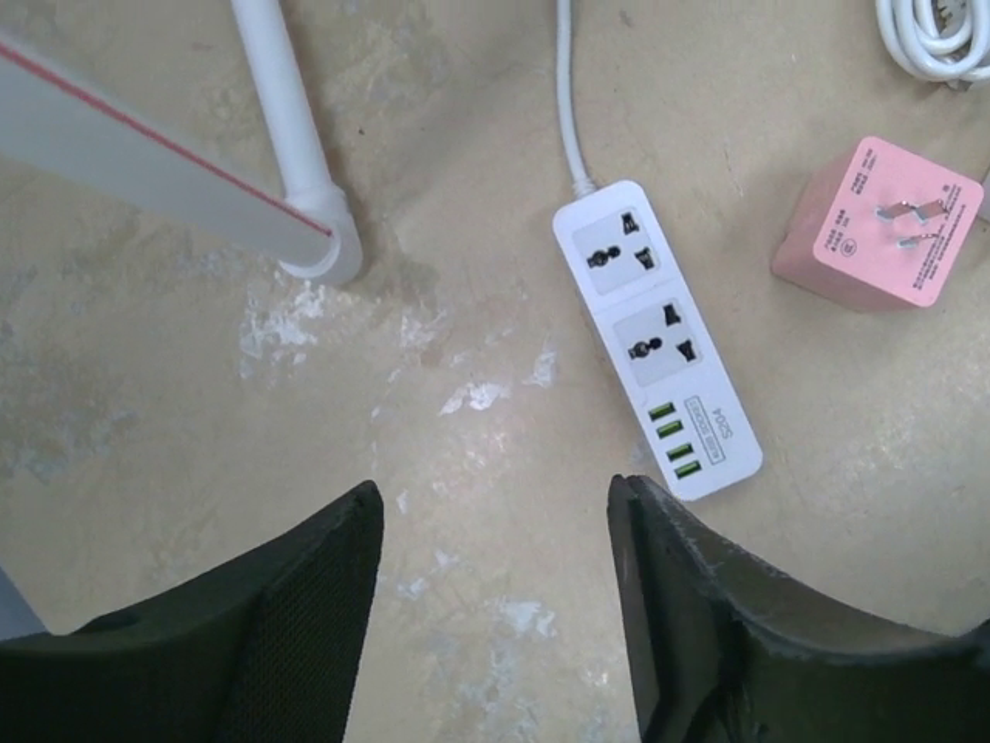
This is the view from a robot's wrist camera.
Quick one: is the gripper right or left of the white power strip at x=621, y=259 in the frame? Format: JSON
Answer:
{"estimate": "left"}
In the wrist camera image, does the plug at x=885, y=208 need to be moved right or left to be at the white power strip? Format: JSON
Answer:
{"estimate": "left"}
